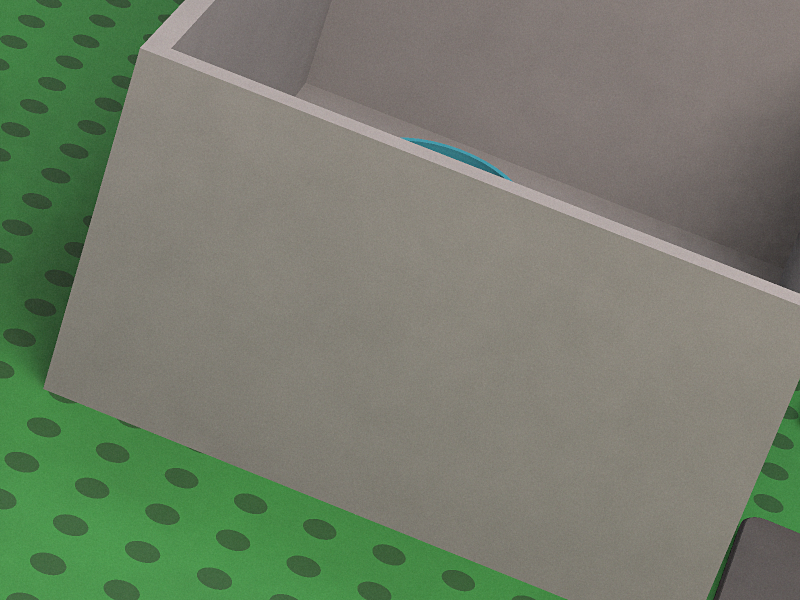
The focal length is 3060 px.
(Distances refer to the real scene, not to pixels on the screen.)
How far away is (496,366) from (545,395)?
24 mm

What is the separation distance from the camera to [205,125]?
1.263 m

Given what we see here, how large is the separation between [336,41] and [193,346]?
39.2 centimetres

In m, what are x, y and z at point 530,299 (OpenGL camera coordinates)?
(0.054, 0.000, -1.259)

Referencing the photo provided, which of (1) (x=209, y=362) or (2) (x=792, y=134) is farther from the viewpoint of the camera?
(2) (x=792, y=134)

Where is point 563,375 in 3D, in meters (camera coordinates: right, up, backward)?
(0.068, -0.031, -1.270)

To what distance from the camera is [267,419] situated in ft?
4.309

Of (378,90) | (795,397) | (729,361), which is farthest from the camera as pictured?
(378,90)

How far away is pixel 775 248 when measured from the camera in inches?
64.90

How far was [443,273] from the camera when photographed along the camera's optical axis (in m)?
1.264

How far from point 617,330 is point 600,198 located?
41.1cm

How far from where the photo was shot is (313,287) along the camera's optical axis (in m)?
1.281

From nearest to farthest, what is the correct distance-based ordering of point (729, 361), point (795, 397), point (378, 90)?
point (729, 361) < point (795, 397) < point (378, 90)

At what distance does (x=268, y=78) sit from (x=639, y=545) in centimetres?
36.9

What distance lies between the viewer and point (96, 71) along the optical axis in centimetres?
161.8

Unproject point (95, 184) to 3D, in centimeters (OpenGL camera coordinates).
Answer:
(-15.0, 5.7, -151.0)

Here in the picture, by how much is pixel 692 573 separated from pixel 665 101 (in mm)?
402

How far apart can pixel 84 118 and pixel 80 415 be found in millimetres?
282

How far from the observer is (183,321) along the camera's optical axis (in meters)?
1.303

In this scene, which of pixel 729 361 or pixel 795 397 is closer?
pixel 729 361

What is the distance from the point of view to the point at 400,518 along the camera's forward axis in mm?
1318

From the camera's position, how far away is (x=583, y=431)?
4.195 feet
